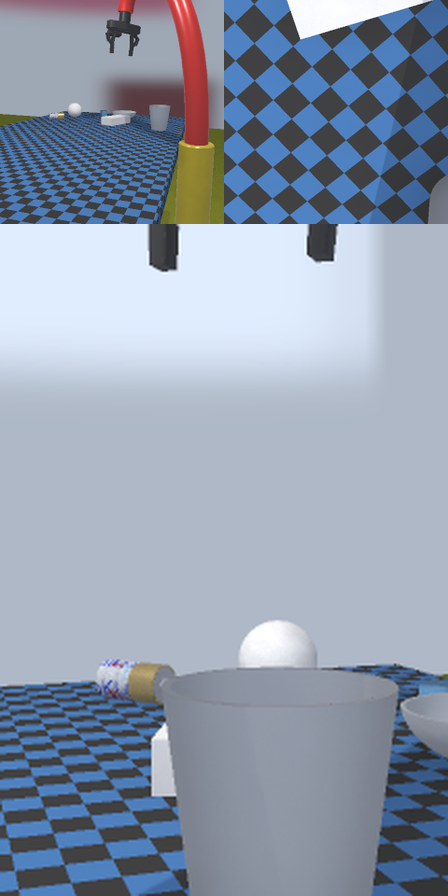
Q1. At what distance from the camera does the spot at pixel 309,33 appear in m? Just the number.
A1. 0.332

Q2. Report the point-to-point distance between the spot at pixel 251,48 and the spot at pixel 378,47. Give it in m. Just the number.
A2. 0.094

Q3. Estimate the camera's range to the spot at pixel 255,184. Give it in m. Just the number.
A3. 0.411

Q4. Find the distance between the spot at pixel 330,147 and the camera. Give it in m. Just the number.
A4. 0.393

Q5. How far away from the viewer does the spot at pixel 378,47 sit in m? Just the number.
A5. 0.362

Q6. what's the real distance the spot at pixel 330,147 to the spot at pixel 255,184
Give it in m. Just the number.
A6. 0.071

